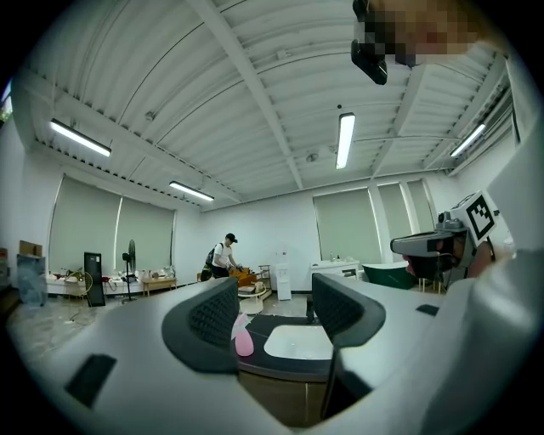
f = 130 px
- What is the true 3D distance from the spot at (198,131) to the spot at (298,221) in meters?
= 2.90
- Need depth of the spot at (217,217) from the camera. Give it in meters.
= 4.23
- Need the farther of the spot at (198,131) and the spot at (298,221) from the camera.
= spot at (298,221)
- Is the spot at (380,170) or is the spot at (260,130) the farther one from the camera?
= spot at (380,170)
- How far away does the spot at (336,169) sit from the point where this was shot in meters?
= 2.76
